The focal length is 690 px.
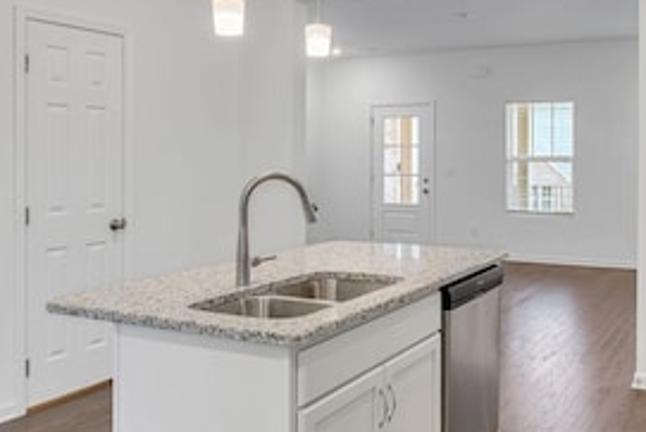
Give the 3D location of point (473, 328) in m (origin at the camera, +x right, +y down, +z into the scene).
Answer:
(0.61, 0.44, 2.71)

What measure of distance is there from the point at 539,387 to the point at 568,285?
9.75 ft

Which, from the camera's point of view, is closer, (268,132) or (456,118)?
(268,132)

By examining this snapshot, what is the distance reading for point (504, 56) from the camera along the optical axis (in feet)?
25.8

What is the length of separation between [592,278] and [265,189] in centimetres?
380

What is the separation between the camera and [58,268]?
3.94 m

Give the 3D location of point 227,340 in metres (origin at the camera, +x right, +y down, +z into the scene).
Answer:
(-0.23, 0.31, 1.84)

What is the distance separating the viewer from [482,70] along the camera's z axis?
315 inches

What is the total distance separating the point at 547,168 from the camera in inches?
306

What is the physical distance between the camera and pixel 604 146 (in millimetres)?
7302

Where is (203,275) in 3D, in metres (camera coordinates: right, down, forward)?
(-0.39, 0.19, 2.50)

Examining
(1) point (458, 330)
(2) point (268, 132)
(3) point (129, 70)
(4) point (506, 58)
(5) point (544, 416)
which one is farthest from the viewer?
(4) point (506, 58)

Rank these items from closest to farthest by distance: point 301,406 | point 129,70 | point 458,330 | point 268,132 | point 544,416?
1. point 301,406
2. point 458,330
3. point 544,416
4. point 129,70
5. point 268,132

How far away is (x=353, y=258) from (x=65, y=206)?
1851 millimetres

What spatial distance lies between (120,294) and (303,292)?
667 mm

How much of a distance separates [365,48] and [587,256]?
3.62 metres

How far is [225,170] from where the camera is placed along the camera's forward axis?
16.2 feet

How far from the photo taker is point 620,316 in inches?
209

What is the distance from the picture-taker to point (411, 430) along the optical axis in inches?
92.4

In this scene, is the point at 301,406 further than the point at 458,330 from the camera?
No

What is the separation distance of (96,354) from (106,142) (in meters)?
1.20

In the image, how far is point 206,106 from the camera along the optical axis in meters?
4.74

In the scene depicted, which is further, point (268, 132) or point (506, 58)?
point (506, 58)
